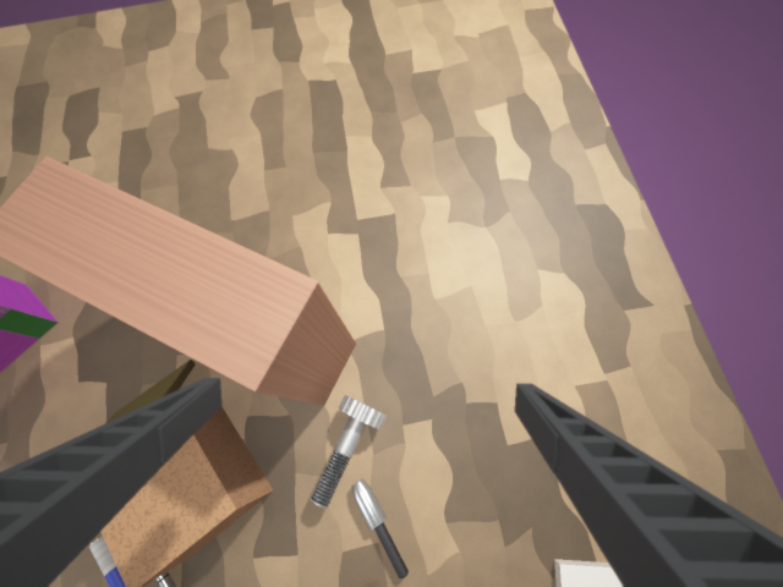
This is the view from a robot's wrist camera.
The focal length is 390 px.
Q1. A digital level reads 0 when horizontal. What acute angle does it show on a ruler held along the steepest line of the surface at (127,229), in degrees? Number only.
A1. 0

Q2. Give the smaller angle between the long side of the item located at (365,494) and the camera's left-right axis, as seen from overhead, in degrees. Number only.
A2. 59

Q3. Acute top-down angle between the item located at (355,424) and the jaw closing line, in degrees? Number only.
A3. 65

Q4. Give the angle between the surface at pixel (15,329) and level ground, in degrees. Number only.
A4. 90

